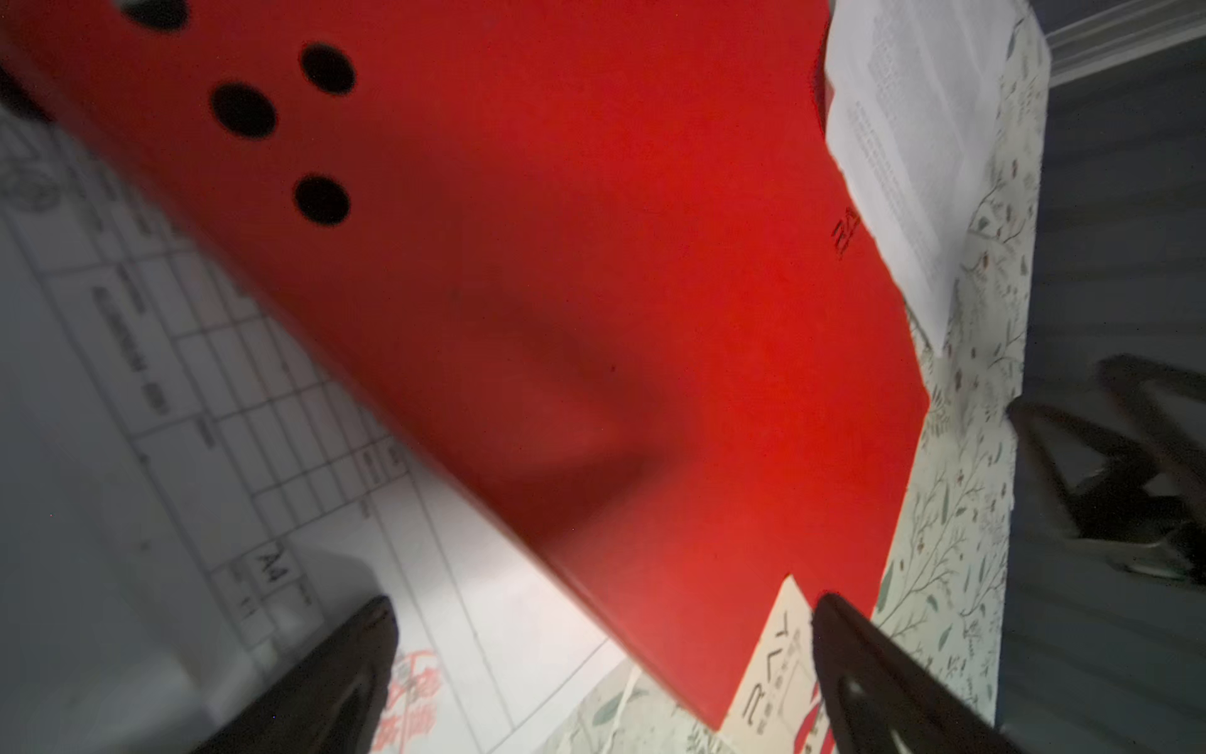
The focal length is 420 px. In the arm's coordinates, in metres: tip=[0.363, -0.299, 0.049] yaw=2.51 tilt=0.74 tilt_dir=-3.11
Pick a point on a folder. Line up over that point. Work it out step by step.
Folder: pixel (586, 261)
Spot straight below the gripper: (550, 580)
Gap right in the image ≈ 0.008 m
Gap up in the image ≈ 0.079 m
Image right, in the arm's axes = (cos(yaw), sin(yaw)) = (cos(2.51), sin(2.51)) = (-0.807, 0.590)
Image up, in the arm's axes = (-sin(yaw), cos(yaw)) = (-0.590, -0.807)
Move = gap right × image right + gap up × image up = 0.008 × (-0.807, 0.590) + 0.079 × (-0.590, -0.807) = (-0.053, -0.059) m
Goal = tip + move = (0.363, -0.299) + (-0.053, -0.059) = (0.310, -0.358) m
Distance to move = √((-0.053)² + (-0.059)²) = 0.079 m
Lined up before moving (within 0.02 m)? 0.079 ≥ 0.02, so no
